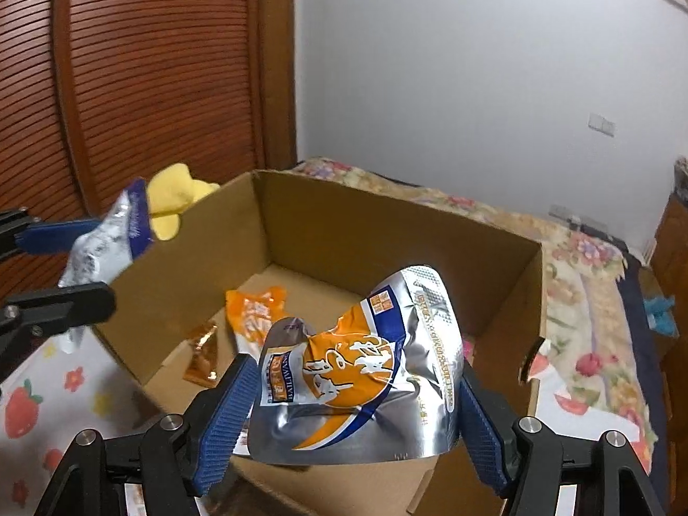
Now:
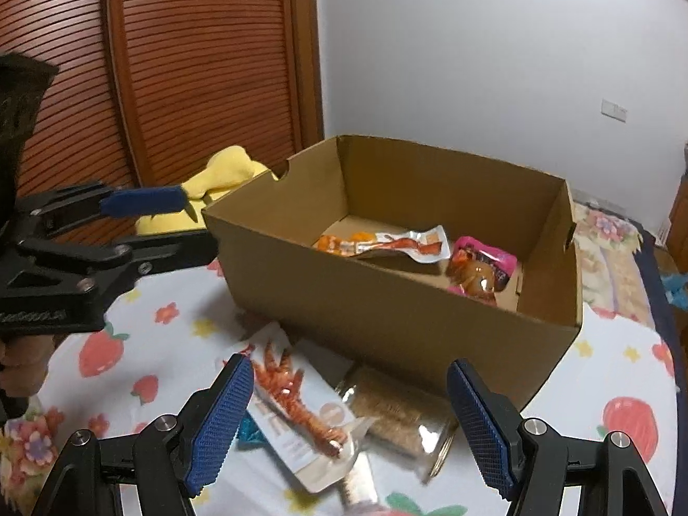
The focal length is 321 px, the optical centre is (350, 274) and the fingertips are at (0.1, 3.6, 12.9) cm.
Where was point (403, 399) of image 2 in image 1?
out of view
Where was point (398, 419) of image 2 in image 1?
out of view
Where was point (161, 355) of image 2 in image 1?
[67, 426]
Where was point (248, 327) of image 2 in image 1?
[142, 411]
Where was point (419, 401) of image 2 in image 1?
out of view
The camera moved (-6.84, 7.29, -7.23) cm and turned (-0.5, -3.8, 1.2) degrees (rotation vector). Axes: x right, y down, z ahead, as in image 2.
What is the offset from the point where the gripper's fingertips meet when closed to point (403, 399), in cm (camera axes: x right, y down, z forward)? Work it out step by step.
Match in image 1: out of view, so can't triangulate
Depth by eye ≈ 22.5 cm
Right of the camera ≈ 4.0 cm
Down from the camera ≈ 9.3 cm
Offset = (right, down, depth) - fingertips = (4.0, 9.3, 22.5) - (0.1, 3.6, 12.9) = (3.9, 5.7, 9.6) cm
Between the fingers? no
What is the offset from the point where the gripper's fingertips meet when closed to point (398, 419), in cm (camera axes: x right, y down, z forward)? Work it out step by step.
Match in image 1: out of view, so can't triangulate
Depth by eye ≈ 21.5 cm
Right of the camera ≈ 3.5 cm
Down from the camera ≈ 10.6 cm
Offset = (right, down, depth) - fingertips = (3.5, 10.6, 21.5) - (0.1, 3.6, 12.9) = (3.4, 7.0, 8.6) cm
Between the fingers? no
